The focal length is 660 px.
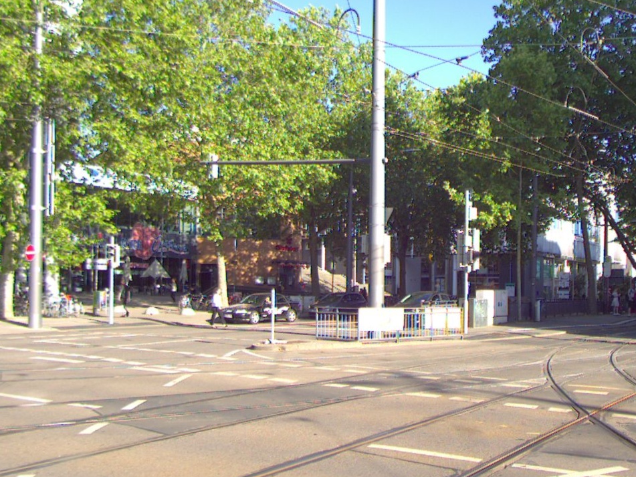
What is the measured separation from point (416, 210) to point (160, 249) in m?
28.7

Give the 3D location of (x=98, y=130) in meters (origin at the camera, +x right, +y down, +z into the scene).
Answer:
(-9.08, -4.29, 28.94)

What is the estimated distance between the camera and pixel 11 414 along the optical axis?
8.54m

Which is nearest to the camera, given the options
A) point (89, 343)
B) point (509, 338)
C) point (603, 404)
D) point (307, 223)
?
point (603, 404)

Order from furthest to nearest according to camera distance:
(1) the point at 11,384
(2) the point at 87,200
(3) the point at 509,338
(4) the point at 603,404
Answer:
(2) the point at 87,200
(3) the point at 509,338
(1) the point at 11,384
(4) the point at 603,404

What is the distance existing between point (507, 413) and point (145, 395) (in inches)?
208

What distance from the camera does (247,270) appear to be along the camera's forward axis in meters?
72.0

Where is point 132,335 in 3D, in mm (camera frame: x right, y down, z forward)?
(-6473, 3289, 23688)

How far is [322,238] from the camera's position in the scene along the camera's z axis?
153ft

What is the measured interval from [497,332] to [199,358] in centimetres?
1247

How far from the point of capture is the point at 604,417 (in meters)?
7.87

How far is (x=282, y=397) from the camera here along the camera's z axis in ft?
31.6

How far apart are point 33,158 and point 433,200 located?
39.2 metres

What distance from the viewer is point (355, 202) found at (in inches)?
1985

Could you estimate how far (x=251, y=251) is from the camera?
72272 mm

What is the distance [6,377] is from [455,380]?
26.2 ft

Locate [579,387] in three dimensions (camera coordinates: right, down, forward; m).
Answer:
(4.41, 2.39, 10.59)

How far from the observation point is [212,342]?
19.4 m

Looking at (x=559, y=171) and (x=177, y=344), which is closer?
(x=177, y=344)

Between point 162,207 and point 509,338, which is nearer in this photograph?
point 509,338

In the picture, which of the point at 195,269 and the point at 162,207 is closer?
the point at 162,207

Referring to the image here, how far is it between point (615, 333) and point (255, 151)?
18.9 m

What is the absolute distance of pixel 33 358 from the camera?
48.9 feet
